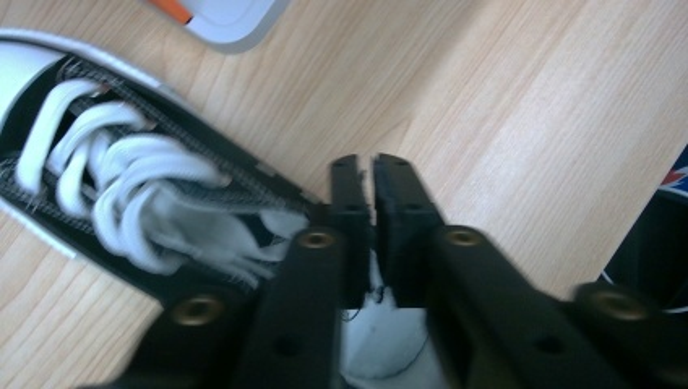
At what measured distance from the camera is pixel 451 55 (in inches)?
7.31

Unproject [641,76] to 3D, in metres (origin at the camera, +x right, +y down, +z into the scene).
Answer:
(0.157, -0.061, 0.183)

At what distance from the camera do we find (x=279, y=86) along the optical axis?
187 millimetres

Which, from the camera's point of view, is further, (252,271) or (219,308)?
(252,271)

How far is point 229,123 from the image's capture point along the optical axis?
186 mm

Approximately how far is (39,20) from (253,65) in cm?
12.1

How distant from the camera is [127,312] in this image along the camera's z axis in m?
0.181

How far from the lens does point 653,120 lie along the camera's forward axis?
0.181m

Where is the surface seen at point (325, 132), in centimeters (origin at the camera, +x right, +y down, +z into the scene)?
(-0.9, -3.2, 18.5)

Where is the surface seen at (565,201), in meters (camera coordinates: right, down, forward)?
(0.115, 0.004, 0.180)

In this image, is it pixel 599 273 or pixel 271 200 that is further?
pixel 599 273

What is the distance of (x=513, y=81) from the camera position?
184 millimetres

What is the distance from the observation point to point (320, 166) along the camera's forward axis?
184mm

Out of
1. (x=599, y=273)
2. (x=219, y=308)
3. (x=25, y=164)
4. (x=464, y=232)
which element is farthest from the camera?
(x=599, y=273)

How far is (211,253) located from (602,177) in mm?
195

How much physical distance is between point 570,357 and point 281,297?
0.045 meters

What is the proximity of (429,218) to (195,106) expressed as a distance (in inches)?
5.98

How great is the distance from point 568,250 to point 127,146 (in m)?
0.211

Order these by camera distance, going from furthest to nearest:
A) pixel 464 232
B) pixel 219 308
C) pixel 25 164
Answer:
pixel 25 164, pixel 464 232, pixel 219 308

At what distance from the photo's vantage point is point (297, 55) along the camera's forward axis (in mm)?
187

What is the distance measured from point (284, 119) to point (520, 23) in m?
0.135

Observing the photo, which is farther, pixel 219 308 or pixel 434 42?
pixel 434 42

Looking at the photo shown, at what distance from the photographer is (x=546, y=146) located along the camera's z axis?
0.182 meters
